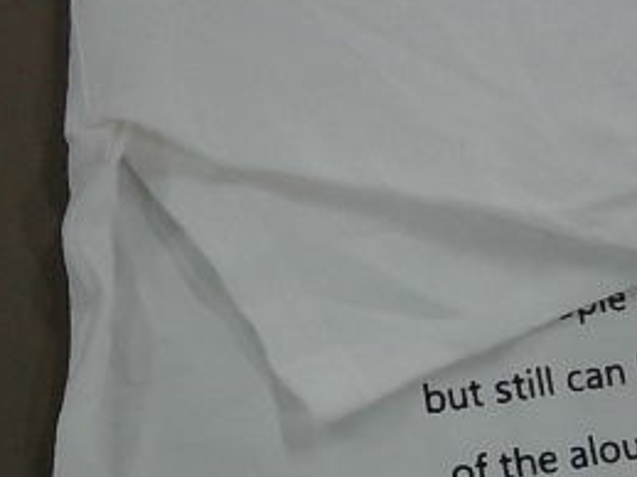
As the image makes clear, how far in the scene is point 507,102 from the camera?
35.4 centimetres

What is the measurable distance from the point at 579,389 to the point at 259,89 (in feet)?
0.423

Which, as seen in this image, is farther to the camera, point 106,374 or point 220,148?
point 220,148

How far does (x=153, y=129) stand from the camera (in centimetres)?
32.8

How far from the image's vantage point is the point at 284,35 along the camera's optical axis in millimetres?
345

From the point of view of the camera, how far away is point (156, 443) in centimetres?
30.4

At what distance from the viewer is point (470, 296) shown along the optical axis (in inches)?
13.24

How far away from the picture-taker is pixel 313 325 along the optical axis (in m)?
0.323

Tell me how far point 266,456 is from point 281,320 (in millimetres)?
38

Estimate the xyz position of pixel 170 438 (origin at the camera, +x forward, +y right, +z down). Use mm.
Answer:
(305, -40, 54)

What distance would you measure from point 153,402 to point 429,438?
79mm

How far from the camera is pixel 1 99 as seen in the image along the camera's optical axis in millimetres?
321

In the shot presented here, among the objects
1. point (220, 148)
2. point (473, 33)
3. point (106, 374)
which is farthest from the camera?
point (473, 33)

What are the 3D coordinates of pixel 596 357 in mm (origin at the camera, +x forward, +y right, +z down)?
(340, 83, 36)

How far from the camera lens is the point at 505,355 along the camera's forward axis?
33.5 cm

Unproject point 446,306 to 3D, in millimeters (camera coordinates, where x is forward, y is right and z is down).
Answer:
(334, 37, 20)

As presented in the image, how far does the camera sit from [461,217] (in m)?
0.342

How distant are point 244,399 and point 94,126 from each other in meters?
0.087

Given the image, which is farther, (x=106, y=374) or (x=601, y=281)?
(x=601, y=281)

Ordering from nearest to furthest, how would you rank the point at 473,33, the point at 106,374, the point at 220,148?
the point at 106,374, the point at 220,148, the point at 473,33

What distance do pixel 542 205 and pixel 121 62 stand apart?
0.427 ft

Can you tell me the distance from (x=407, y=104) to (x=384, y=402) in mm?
90
